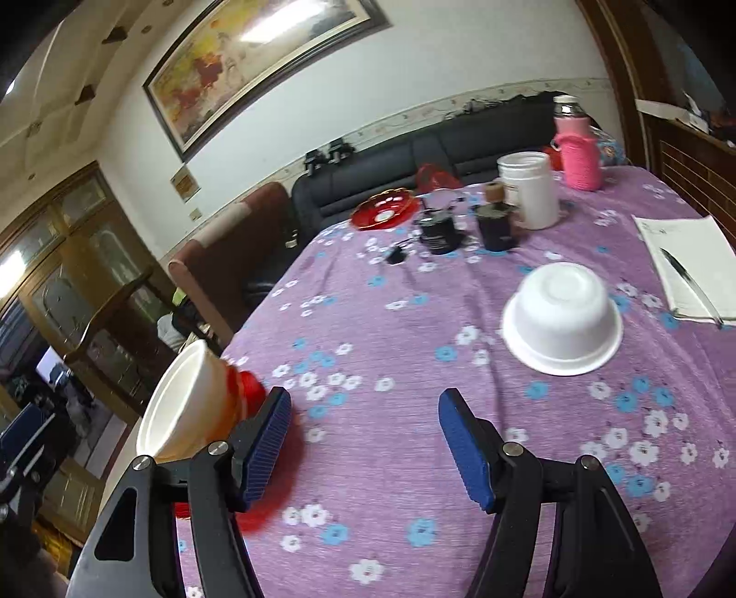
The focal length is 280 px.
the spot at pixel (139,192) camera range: 83.3 inches.
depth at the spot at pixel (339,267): 21.2 inches.
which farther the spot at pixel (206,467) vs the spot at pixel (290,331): The spot at pixel (290,331).
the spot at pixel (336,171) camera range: 57.2 inches.
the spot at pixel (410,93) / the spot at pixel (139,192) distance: 112.0 inches.
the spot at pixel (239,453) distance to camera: 2.9 inches.
